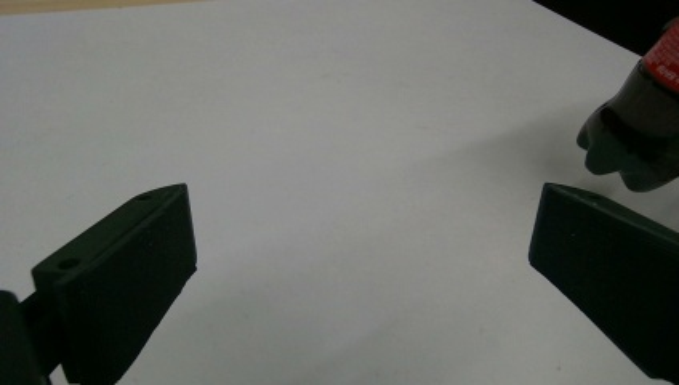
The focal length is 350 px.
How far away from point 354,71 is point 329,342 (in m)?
0.246

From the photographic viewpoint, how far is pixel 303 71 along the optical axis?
0.311 metres

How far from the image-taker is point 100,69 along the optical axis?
0.266 metres

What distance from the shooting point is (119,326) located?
6.5 cm

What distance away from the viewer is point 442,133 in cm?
28.6

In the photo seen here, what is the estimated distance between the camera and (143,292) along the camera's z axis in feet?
0.233

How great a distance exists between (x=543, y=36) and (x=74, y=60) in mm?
525

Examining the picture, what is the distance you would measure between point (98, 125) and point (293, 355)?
0.644 feet

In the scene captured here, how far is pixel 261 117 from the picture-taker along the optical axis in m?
0.262

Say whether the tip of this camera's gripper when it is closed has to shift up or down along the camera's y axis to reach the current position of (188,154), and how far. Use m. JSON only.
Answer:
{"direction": "up", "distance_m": 0.027}

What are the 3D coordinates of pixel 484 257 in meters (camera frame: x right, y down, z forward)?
(0.089, 0.040, 0.213)

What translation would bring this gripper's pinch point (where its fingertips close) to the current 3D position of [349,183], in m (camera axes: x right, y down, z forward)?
(-0.003, -0.008, 0.122)

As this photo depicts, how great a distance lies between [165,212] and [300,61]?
27.2 cm

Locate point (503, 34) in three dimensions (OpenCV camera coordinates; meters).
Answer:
(0.209, -0.201, 0.439)

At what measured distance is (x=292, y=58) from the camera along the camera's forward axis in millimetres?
322

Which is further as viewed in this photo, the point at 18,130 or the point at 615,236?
the point at 18,130

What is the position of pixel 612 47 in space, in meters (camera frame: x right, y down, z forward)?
(0.375, -0.199, 0.473)

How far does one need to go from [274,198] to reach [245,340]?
8.6cm

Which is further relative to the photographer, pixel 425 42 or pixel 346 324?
pixel 425 42

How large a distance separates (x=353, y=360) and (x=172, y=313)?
0.086m

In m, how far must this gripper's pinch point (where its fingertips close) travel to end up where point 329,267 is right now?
0.090

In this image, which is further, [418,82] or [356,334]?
[418,82]

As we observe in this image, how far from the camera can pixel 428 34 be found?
40.3 cm

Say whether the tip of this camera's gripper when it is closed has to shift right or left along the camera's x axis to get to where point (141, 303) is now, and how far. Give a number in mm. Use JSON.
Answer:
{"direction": "left", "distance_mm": 50}

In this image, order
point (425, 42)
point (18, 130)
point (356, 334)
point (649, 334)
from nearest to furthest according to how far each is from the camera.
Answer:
point (649, 334) → point (356, 334) → point (18, 130) → point (425, 42)

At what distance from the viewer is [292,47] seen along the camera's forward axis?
1.096 feet

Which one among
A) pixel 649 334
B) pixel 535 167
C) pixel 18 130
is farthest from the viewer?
pixel 535 167
